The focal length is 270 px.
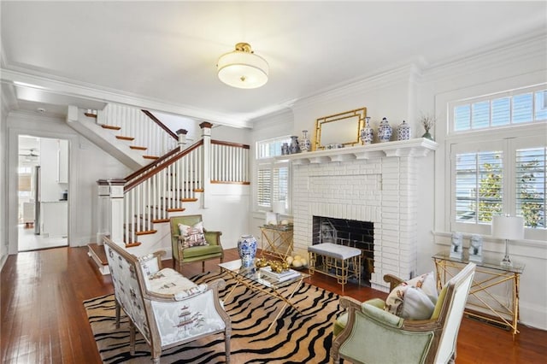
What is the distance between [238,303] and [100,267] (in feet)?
8.61

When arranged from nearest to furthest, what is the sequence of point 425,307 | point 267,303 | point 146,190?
1. point 425,307
2. point 267,303
3. point 146,190

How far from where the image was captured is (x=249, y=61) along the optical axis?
2688 millimetres

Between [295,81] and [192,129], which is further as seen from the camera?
[192,129]

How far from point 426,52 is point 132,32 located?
323 centimetres

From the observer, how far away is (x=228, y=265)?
335cm

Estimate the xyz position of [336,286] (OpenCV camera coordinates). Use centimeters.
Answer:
(89, 148, 377)

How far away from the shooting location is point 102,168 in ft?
20.4

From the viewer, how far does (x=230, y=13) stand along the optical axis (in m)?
2.39

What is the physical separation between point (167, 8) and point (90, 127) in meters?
3.96

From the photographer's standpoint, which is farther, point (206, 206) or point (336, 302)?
point (206, 206)

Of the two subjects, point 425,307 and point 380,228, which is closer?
point 425,307

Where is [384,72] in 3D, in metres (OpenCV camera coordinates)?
(1.48, -1.47, 3.59)

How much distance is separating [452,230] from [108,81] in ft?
16.7

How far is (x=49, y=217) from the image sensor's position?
6.90m

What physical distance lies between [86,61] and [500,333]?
5.44 metres

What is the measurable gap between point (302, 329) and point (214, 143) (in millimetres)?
4202

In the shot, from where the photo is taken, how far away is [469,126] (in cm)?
321

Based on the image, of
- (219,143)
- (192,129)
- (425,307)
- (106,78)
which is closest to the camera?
(425,307)

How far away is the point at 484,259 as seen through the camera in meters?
3.03

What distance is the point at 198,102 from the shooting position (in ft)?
16.1

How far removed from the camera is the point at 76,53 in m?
3.10

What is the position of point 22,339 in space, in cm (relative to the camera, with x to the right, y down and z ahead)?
(-229, 144, 245)
